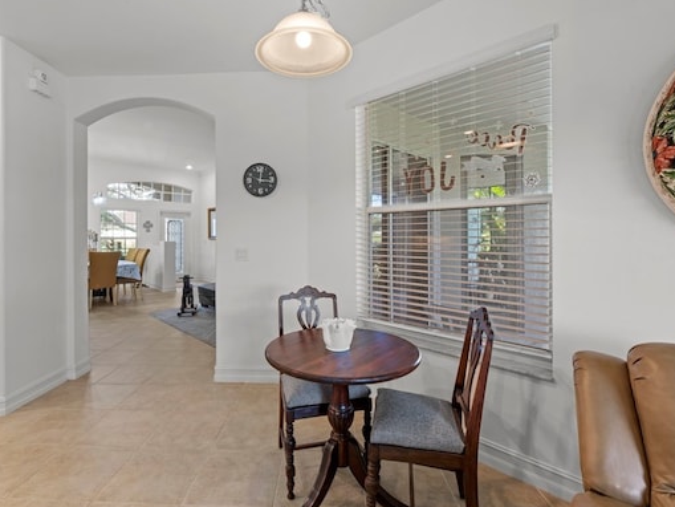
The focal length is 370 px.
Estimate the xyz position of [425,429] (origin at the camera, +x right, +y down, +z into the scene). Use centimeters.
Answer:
(34, 70, 149)

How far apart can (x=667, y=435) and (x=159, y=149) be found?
24.4ft

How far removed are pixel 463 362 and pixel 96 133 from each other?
252 inches

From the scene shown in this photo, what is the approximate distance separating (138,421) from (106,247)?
7125mm

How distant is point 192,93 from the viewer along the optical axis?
314cm

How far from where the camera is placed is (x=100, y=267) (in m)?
6.15

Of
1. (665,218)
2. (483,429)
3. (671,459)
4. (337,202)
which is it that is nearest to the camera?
(671,459)

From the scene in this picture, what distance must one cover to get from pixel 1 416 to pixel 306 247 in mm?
2520

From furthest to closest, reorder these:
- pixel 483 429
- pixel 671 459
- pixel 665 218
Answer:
1. pixel 483 429
2. pixel 665 218
3. pixel 671 459

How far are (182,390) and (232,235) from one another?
1.35m

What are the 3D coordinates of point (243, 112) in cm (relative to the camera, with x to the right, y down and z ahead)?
(-83, -124, 314)

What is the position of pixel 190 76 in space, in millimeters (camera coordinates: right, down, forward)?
(-1312, -1568, 3141)

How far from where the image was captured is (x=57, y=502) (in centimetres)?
167

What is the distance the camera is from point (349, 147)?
9.30 ft

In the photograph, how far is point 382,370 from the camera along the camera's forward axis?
1493 millimetres

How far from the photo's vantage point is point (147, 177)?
28.1 ft

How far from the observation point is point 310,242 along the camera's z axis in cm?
314

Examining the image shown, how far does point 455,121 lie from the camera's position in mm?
2260

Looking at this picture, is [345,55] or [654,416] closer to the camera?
[654,416]

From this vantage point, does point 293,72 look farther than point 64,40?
No

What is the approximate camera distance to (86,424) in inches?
94.0

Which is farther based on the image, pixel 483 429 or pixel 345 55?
pixel 483 429

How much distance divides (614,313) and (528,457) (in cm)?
86
